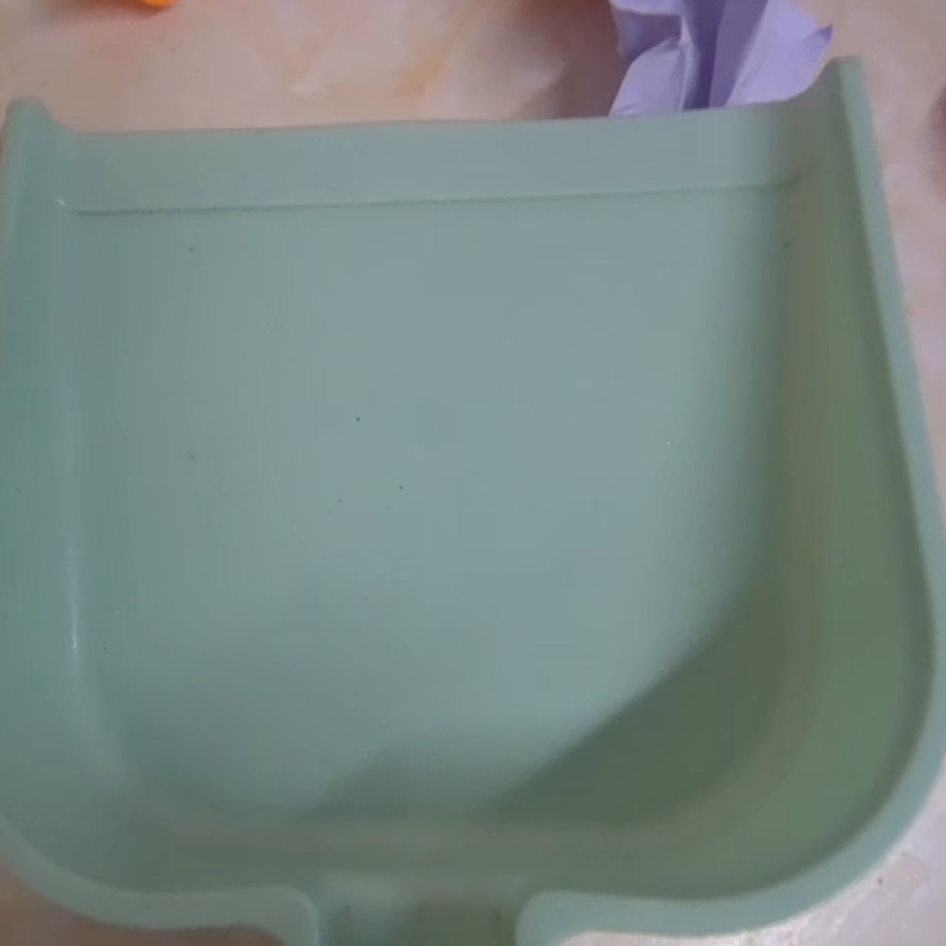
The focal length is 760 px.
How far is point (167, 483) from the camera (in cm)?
13.5
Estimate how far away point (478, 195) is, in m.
0.14
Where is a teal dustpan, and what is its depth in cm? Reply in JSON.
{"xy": [440, 647], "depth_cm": 13.1}
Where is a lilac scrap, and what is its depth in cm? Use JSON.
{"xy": [718, 41], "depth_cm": 15.0}
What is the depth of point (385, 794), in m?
0.13
